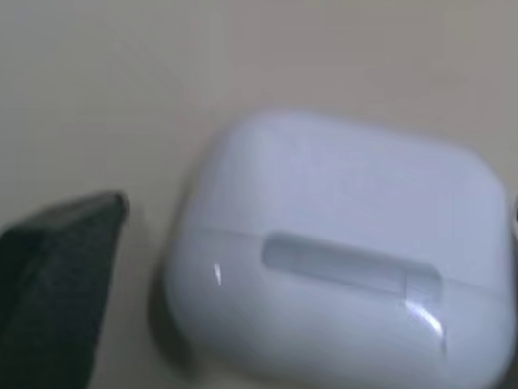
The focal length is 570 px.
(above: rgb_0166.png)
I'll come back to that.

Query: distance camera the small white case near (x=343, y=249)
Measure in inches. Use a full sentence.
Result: In this image, the depth of the small white case near (x=343, y=249) is roughly 3.4 inches.
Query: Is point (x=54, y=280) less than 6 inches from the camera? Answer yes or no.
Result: Yes.
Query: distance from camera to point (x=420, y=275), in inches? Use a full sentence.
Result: From the viewpoint of this photo, point (x=420, y=275) is 3.4 inches away.
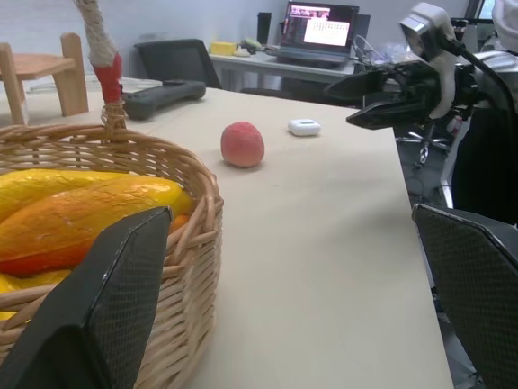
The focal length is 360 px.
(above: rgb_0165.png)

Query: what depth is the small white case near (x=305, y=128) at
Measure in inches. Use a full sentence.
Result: The small white case near (x=305, y=128) appears at a camera distance of 24.8 inches.
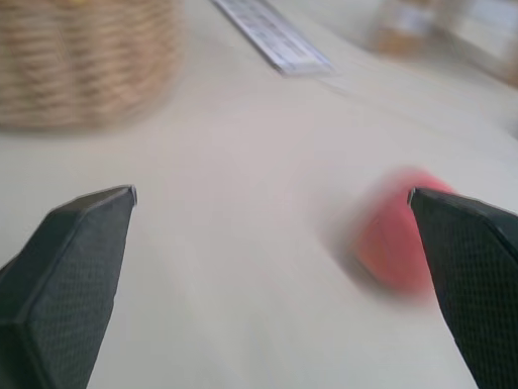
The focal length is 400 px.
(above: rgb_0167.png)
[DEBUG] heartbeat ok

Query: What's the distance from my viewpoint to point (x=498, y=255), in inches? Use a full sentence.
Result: From the viewpoint of this photo, point (x=498, y=255) is 2.7 inches away.
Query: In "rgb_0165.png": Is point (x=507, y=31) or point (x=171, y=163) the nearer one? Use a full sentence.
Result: Between point (x=507, y=31) and point (x=171, y=163), the one that comes first in depth is point (x=171, y=163).
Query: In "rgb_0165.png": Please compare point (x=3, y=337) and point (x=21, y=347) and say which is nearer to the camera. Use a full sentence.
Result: Of point (x=3, y=337) and point (x=21, y=347), nearest the camera position is point (x=21, y=347).
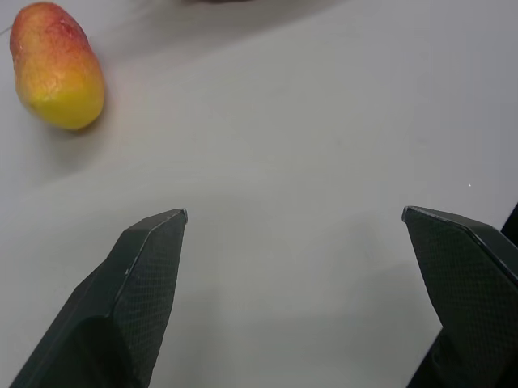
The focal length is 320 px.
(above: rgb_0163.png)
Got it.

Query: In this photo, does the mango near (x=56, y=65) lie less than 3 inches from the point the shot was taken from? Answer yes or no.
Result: No.
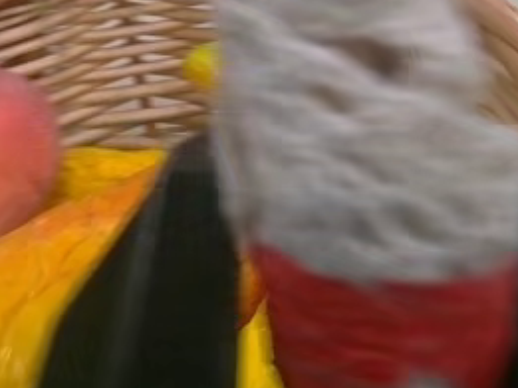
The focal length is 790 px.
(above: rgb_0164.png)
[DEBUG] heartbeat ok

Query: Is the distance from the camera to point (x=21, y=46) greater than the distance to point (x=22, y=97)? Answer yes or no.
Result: Yes.
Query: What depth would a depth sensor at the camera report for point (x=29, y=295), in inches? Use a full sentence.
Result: Seen from the camera, point (x=29, y=295) lies at a depth of 5.6 inches.
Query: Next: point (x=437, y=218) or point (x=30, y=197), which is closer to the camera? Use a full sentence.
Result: Of point (x=437, y=218) and point (x=30, y=197), the shallower in depth is point (x=437, y=218).
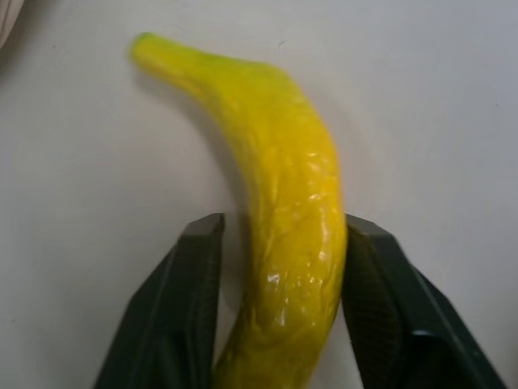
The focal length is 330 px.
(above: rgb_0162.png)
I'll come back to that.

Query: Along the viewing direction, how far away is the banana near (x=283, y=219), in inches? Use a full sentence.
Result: The depth at the banana near (x=283, y=219) is 2.9 inches.
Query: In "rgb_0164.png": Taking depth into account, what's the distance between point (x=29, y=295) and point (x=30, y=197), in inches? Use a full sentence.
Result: As the crow flies, point (x=29, y=295) to point (x=30, y=197) is 1.7 inches.
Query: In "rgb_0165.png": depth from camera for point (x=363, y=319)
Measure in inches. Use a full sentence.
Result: The range from the camera to point (x=363, y=319) is 10.6 inches.
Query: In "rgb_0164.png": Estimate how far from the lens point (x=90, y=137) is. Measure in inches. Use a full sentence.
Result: From the lens, point (x=90, y=137) is about 9.6 inches away.
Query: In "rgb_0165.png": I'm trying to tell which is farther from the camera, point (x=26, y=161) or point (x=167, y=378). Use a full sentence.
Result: Of point (x=26, y=161) and point (x=167, y=378), the camera is farther from point (x=26, y=161).
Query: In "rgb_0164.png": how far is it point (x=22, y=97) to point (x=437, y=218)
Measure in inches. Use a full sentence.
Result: Point (x=22, y=97) and point (x=437, y=218) sit about 5.7 inches from each other.
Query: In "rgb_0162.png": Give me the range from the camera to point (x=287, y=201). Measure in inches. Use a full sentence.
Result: The distance between the lens and point (x=287, y=201) is 2.9 inches.
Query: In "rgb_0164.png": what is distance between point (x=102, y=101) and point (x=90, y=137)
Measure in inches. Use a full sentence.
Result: Point (x=90, y=137) lies at a distance from point (x=102, y=101) of about 0.5 inches.
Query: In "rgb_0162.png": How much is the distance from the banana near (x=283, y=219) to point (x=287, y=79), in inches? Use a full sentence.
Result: A string stretched from the banana near (x=283, y=219) to point (x=287, y=79) would measure 1.5 inches.
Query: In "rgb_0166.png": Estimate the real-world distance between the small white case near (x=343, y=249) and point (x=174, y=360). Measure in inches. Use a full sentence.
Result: The Euclidean distance from the small white case near (x=343, y=249) to point (x=174, y=360) measures 1.4 inches.
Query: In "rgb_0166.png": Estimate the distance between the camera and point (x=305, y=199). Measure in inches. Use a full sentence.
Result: Point (x=305, y=199) lies at roughly 3.6 inches from the camera.
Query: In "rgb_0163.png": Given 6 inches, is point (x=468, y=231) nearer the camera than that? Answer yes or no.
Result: Yes.
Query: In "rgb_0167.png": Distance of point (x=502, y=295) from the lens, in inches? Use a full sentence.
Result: The distance between the camera and point (x=502, y=295) comes out to 2.7 inches.
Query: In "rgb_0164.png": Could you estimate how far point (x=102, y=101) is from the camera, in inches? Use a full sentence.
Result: In camera coordinates, point (x=102, y=101) has a depth of 9.5 inches.
